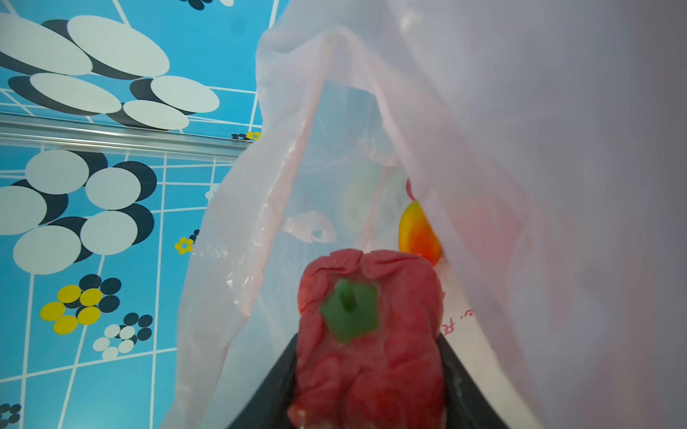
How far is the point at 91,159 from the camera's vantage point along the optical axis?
451mm

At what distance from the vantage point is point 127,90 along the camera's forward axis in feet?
1.218

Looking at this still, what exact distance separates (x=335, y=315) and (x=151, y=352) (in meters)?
0.577

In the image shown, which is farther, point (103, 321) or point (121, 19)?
point (103, 321)

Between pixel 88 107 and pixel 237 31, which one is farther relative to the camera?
pixel 88 107

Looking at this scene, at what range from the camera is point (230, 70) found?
1.146 feet

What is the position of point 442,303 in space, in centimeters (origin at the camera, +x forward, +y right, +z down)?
(8.5, 2.8, 3.1)

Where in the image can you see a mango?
(417,235)

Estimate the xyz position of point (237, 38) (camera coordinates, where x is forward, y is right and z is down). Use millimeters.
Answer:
(302, -159, -203)

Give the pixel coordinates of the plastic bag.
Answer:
(501,129)

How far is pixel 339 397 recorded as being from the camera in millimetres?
68

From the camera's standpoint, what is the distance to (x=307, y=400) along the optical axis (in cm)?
6.7

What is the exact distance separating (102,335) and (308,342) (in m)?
0.587

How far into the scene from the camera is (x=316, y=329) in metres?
0.077

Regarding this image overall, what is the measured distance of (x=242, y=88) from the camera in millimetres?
390

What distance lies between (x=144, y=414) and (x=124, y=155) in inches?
17.88

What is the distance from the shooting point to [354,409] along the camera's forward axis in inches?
2.59

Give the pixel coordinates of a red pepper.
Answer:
(367, 353)

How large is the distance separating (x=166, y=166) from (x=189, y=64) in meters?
0.263

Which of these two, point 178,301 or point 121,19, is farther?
point 178,301
